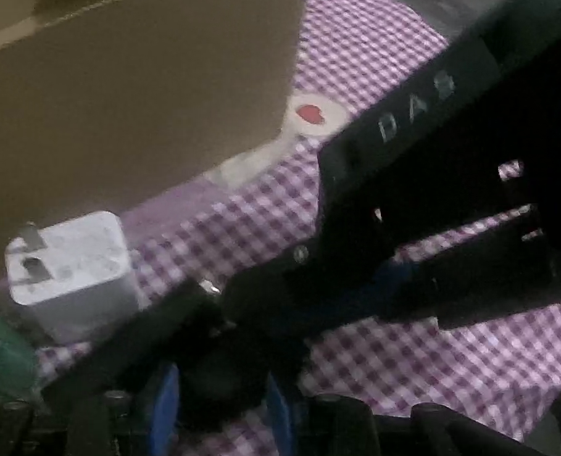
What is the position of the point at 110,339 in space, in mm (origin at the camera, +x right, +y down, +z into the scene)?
(-62, 41, 158)

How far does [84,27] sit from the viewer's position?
11.9 centimetres

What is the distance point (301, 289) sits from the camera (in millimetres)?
133

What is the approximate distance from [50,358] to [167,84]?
118mm

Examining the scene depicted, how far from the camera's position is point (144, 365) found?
155 mm

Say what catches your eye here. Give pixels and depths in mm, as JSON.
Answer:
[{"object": "cardboard box", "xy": [24, 109], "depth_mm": 126}, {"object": "charger", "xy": [71, 273], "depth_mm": 142}, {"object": "checked cloth", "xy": [376, 356], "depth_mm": 187}]

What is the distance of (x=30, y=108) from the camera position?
128 millimetres

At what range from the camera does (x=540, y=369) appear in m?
0.187

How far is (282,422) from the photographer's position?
10.3 centimetres

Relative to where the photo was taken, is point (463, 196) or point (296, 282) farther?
point (296, 282)

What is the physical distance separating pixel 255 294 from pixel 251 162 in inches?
4.11

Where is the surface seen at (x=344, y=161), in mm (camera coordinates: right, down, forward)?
(14, -15, 100)

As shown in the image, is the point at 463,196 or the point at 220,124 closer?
the point at 463,196

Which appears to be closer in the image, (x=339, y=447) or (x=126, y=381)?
(x=339, y=447)

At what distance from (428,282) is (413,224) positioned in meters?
0.038

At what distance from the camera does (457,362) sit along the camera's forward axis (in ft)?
0.617

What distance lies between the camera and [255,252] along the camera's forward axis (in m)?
0.206

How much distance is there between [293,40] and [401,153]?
12.0 cm
